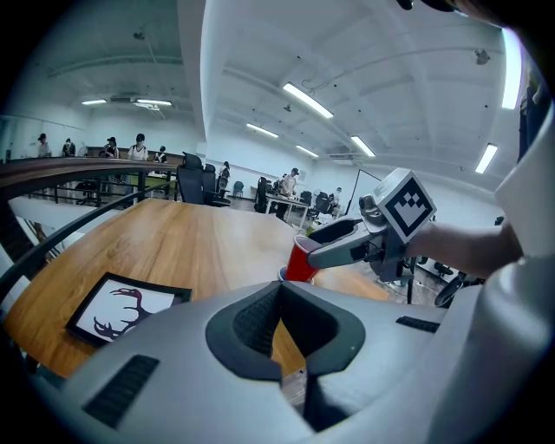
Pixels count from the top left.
Camera distance of the spot at (368,125)? Answer in metres.

3.02 metres

Depth estimate for the spot at (278,267), please. Answer in metres.

0.42 metres

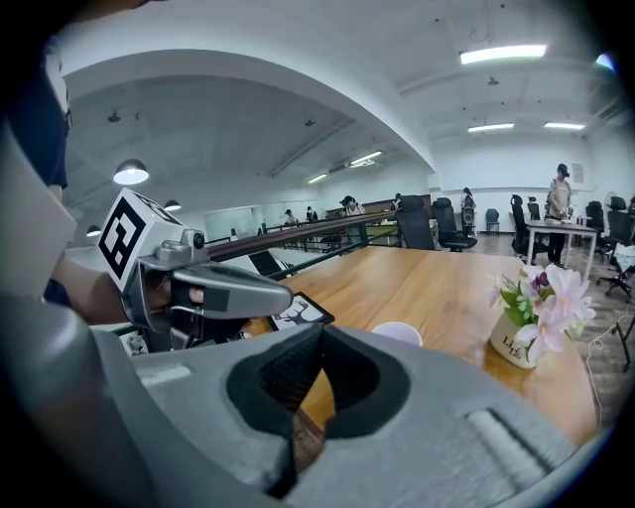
Camera distance of the spot at (338,266)? Answer in metres.

0.80 metres

Depth estimate for the spot at (324,215), please. Answer in metres.

6.20 metres

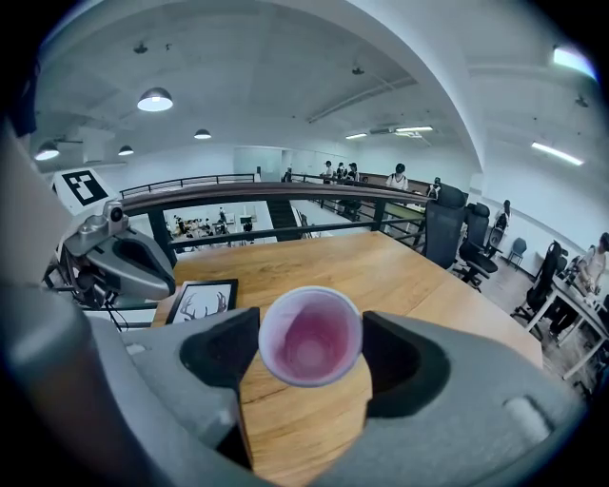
Camera distance of the spot at (268,133)? Answer in metres.

4.60 metres

Depth estimate for the spot at (408,287), please. Answer in metres.

0.40 metres

